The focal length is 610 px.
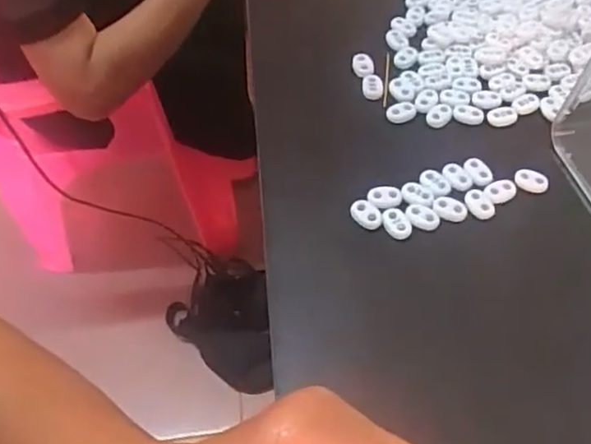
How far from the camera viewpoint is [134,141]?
3.315ft

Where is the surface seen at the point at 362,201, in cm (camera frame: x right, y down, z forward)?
(4.4, -1.4, 38.9)

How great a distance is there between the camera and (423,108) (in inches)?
17.34

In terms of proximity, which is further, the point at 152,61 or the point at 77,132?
the point at 77,132

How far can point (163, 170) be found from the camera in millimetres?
1059

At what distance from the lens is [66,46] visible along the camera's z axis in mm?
729

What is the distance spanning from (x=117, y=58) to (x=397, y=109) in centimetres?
43.8

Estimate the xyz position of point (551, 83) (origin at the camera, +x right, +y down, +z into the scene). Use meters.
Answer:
(0.197, -0.107, 0.447)

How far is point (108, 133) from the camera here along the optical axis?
100.6cm

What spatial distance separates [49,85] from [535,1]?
56.6cm

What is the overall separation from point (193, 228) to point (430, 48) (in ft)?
2.526

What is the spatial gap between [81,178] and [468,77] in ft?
2.624

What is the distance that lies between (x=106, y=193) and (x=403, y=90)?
775mm

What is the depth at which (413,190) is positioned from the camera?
39.4cm

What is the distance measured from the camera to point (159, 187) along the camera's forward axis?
1.090 meters

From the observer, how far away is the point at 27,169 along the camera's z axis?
107.4 cm

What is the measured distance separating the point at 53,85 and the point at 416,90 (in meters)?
0.499

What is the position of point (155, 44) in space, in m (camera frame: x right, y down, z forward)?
(-0.170, -0.221, 0.783)

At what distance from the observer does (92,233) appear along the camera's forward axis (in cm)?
117.6

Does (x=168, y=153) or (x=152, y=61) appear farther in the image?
(x=168, y=153)
